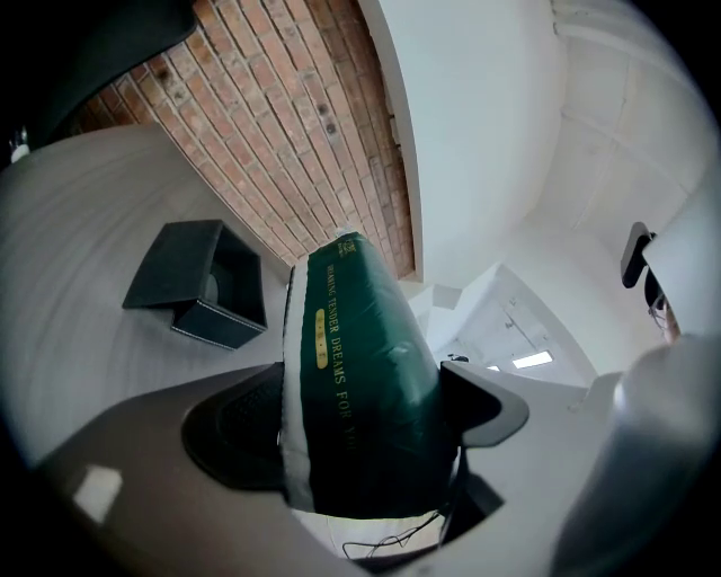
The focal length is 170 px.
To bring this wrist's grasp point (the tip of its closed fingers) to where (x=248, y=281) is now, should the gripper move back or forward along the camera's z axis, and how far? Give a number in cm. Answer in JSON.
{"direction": "forward", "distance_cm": 21.4}

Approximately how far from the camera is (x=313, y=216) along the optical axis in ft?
2.15

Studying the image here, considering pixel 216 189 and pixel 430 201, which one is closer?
pixel 216 189

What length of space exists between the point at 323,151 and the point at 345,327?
63.2 cm

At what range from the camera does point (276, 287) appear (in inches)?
22.25

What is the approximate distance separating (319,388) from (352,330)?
4.1cm

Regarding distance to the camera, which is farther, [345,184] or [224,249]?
[345,184]

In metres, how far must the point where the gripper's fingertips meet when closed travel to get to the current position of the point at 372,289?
0.05

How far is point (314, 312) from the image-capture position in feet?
0.38

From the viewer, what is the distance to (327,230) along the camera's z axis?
2.393 feet

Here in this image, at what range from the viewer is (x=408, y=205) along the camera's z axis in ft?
2.67

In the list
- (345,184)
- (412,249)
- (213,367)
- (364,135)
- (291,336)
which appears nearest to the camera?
(291,336)

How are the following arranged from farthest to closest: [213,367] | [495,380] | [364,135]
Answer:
[364,135] → [213,367] → [495,380]

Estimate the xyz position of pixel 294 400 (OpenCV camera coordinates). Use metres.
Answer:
(-0.042, 0.073, 0.093)

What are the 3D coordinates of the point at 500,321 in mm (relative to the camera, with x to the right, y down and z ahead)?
(2646, 670, 2659)

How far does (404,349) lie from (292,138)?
0.65 m

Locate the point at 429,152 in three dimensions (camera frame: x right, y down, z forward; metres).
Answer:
(0.251, -0.489, 0.502)

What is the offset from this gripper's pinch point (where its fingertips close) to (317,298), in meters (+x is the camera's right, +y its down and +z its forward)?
(-0.040, -0.045, 0.012)

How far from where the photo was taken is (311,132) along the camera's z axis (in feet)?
1.40

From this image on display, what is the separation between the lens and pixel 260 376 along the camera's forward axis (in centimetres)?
8.3

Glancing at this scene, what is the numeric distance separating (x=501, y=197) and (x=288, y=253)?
1.35 meters

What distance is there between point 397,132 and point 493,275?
143.9cm

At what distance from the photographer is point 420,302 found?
133.0 centimetres

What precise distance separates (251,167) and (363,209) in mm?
473

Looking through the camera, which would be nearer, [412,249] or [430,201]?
[430,201]

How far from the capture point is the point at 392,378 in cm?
8.2

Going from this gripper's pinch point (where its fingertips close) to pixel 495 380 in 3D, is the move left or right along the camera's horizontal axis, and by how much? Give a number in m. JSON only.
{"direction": "right", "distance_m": 0.060}
